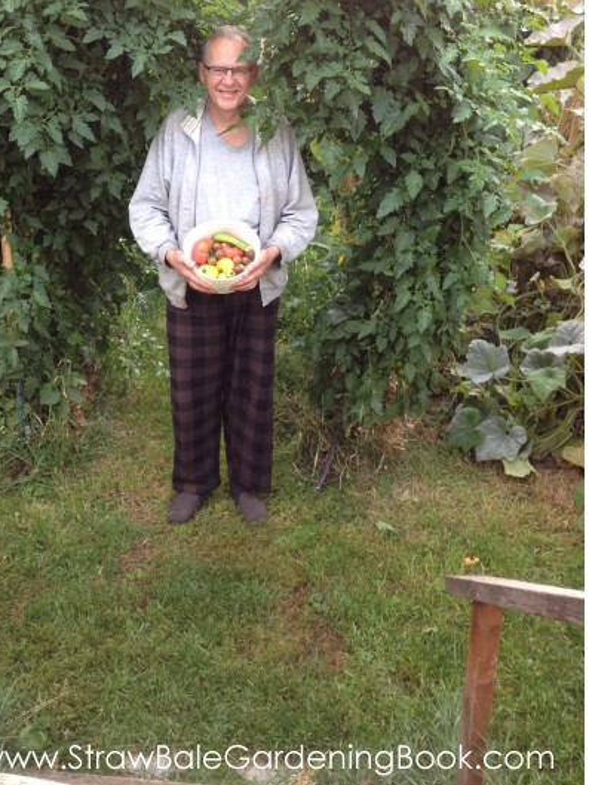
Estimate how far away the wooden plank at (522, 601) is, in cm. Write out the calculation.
Opposite edges: (444, 586), (584, 609)
True size: about 25.2 cm
Size in pixels = sqrt((584 - 444)^2 + (609 - 586)^2) = 142 px
Focal length: about 940 px
Depth = focal length * true size / size in pixels = 940 * 25.2 / 142 = 166.8 cm
